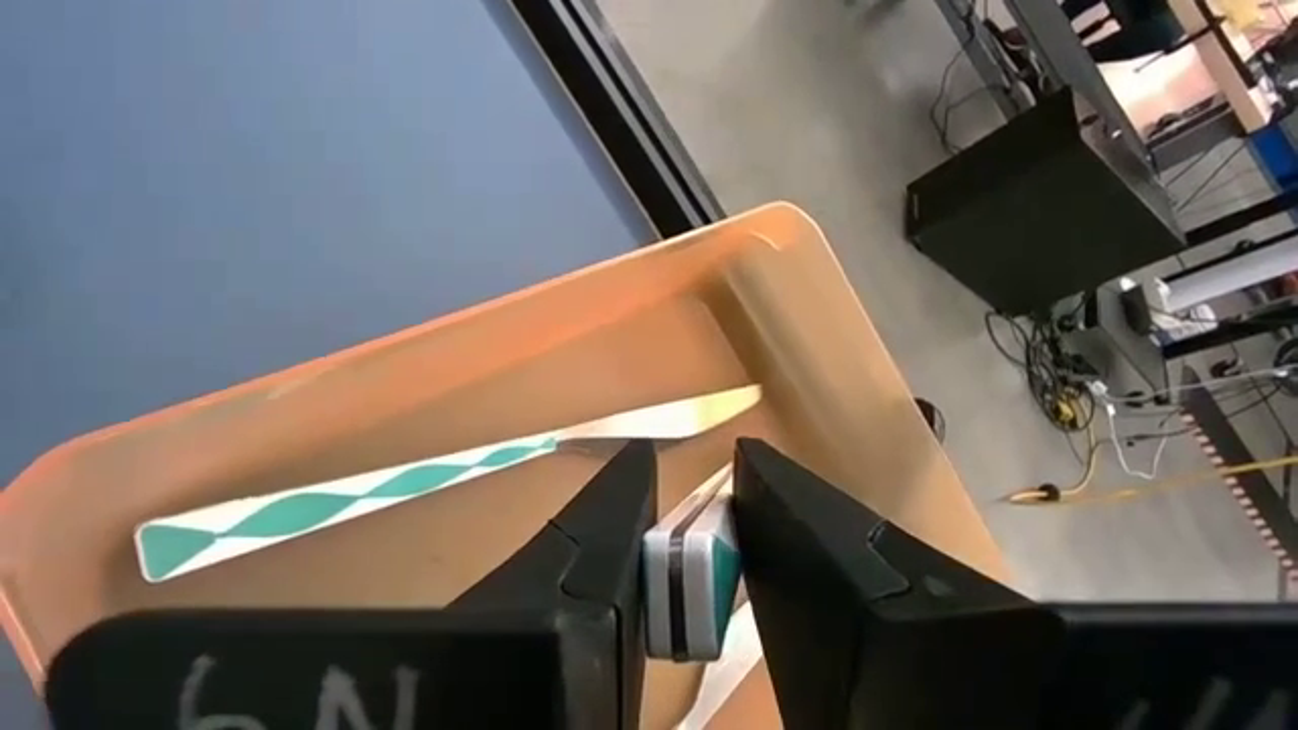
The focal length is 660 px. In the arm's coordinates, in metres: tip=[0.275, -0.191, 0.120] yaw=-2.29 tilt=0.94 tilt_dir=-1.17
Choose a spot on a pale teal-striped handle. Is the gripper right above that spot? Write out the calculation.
Pale teal-striped handle: at (680, 589)
Spot straight below the gripper: (467, 573)
Error right in the picture: about -0.018 m, after correcting for the viewing angle (in raw pixels, the point is right of the landing spot)
Error up in the picture: about -0.021 m
Picture right, in the arm's axes = (cos(yaw), sin(yaw)) = (cos(-2.29), sin(-2.29)) = (-0.659, -0.752)
Picture up, in the arm's axes = (-sin(yaw), cos(yaw)) = (0.752, -0.659)
Move = error right * picture right + error up * picture up = -0.018 * (-0.659, -0.752) + (-0.021) * (0.752, -0.659) = (-0.004, 0.027) m
Target = tip + move = (0.275, -0.191) + (-0.004, 0.027) = (0.271, -0.164) m
Distance to move = sqrt((-0.004)^2 + 0.027^2) = 0.027 m
Lined up (within 0.02 m)? 0.027 >= 0.02, so no
